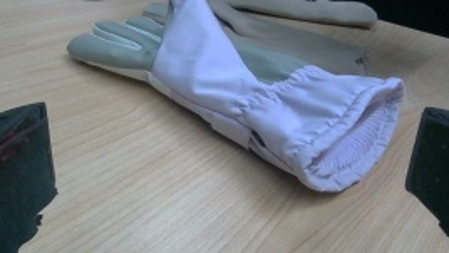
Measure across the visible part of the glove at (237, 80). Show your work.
Real span ≈ 20.2 cm
Endpoints: (133, 33), (385, 147)
Span in pixels = √((385 - 133)² + (147 - 33)²) = 277 px
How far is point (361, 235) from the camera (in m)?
0.167
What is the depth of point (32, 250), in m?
0.148
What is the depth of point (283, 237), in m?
0.164
